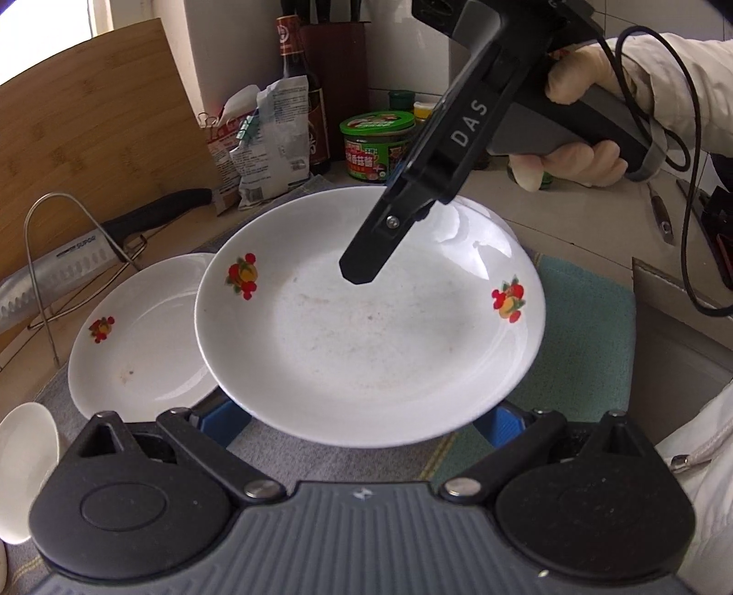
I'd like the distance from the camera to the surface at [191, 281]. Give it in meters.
0.288 m.
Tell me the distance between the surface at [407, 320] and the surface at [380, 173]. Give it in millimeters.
315 mm.
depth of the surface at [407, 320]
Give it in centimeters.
17.0 cm.
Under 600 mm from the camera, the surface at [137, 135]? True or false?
True.
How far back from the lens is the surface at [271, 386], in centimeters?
13.4 cm.
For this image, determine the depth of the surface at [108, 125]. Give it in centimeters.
24.3 cm.
